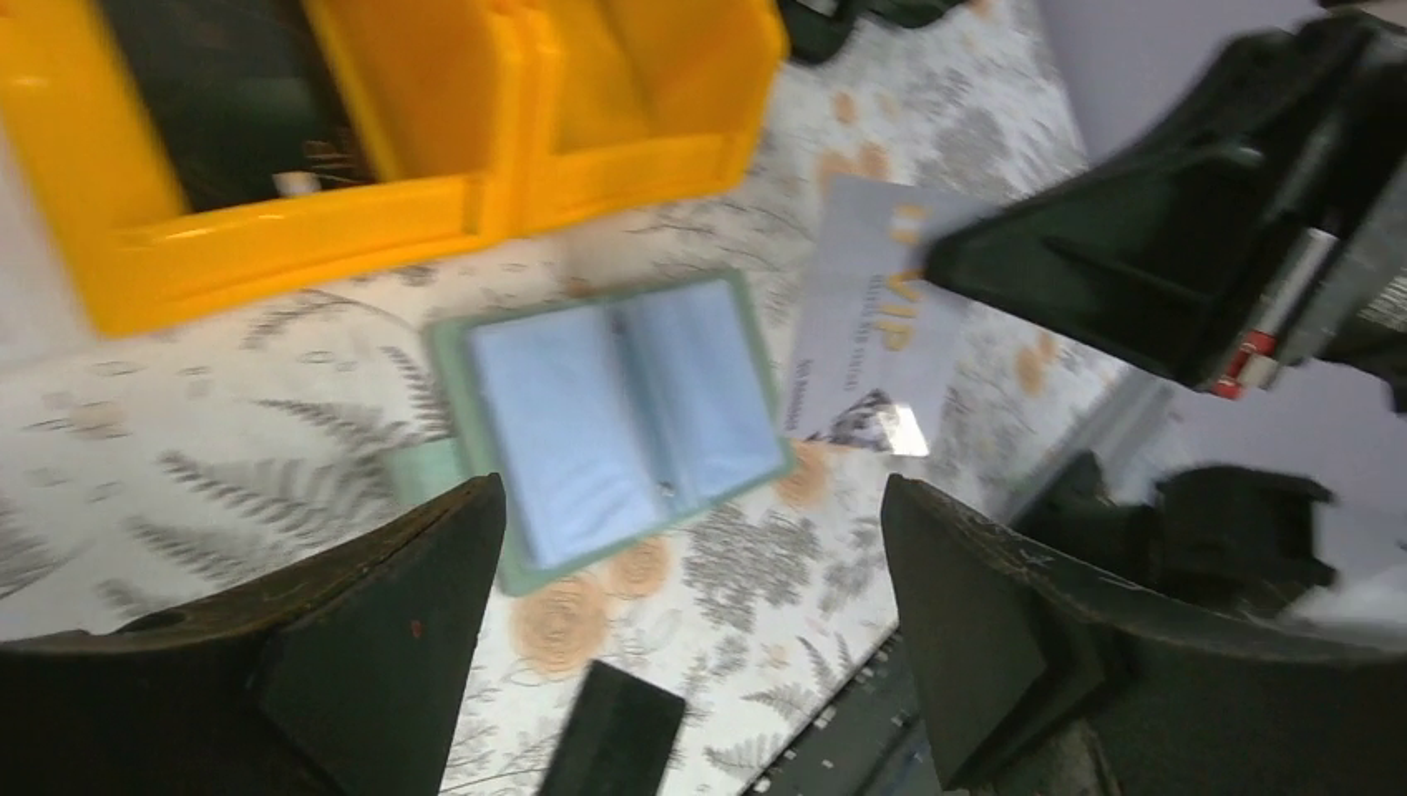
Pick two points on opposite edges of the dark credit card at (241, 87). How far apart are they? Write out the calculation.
Actual size ~ 5.8 cm
Edge pixels: (155, 125), (321, 54)
Size in pixels = sqrt((321 - 155)**2 + (125 - 54)**2) = 181 px
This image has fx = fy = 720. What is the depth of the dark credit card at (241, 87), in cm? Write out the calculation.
Distance from the camera = focal length * actual size / size in pixels = 720 * 5.8 / 181 = 23.1 cm
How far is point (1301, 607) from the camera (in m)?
0.372
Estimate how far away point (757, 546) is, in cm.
34.1
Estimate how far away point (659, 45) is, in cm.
31.7
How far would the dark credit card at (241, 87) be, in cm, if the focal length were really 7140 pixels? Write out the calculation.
Distance from the camera = focal length * actual size / size in pixels = 7140 * 5.8 / 181 = 228.8 cm
